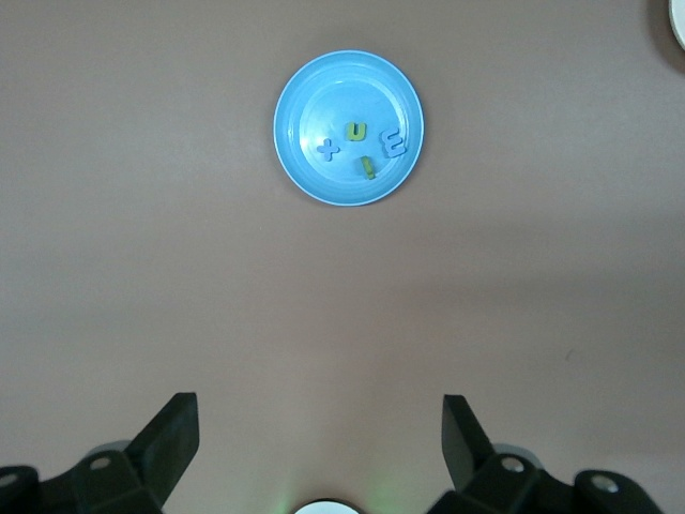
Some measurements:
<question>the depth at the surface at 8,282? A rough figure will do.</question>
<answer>Looks like 64 centimetres.</answer>
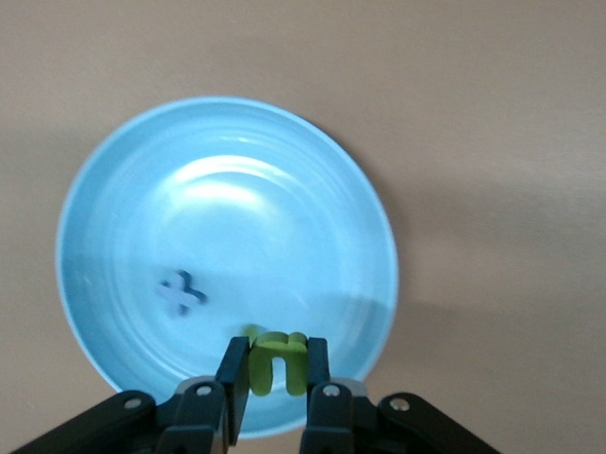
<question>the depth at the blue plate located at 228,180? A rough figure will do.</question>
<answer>Looks like 24 centimetres.</answer>
